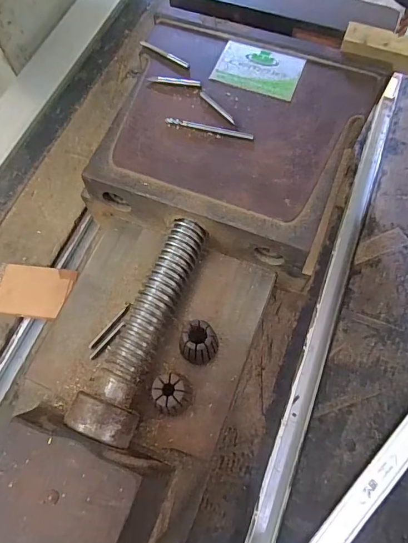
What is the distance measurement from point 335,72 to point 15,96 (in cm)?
31.6

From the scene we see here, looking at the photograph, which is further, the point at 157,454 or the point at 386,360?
the point at 386,360

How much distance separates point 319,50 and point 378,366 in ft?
0.69

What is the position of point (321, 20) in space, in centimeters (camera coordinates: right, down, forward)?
(7.6, -16.3, 25.2)

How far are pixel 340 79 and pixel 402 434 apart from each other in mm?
222

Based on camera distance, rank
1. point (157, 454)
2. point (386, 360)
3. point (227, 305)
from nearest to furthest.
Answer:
1. point (157, 454)
2. point (227, 305)
3. point (386, 360)

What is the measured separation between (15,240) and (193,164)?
177mm

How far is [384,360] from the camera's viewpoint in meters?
0.27

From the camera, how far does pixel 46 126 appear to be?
35.2 cm

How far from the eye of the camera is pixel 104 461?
0.502ft

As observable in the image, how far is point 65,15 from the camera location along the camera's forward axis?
0.43 metres

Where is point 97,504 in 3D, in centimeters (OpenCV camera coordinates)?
(-4.0, 8.9, 14.7)

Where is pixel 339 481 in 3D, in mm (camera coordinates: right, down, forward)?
(84, 130, 240)

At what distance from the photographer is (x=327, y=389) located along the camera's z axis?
0.26 metres

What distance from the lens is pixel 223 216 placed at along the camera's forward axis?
0.645 ft

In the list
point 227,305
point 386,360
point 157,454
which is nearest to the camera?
point 157,454

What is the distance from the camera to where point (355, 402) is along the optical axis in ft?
0.84

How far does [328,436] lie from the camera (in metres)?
0.25

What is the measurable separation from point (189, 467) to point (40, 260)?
196mm

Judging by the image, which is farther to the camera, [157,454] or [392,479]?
[392,479]

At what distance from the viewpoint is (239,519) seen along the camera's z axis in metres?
0.23

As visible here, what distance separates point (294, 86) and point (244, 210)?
0.09 metres

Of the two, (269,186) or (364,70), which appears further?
(364,70)
